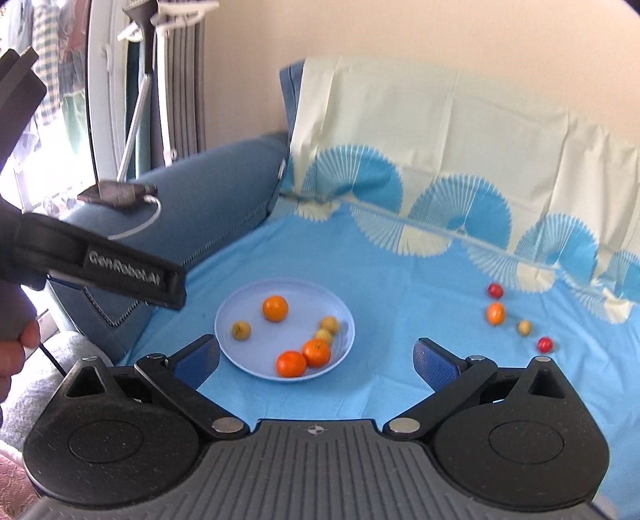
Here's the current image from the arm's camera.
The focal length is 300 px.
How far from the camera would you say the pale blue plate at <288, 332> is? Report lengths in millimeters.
The pale blue plate at <288, 332> sits about 422 mm away.

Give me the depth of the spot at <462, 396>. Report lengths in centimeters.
I'd estimate 6.7 cm.

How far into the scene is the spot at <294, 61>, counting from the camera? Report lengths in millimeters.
Approximately 783 mm.

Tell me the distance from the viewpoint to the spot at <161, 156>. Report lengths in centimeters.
About 83.4 cm.

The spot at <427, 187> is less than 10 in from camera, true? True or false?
False.

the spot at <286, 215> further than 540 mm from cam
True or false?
True.

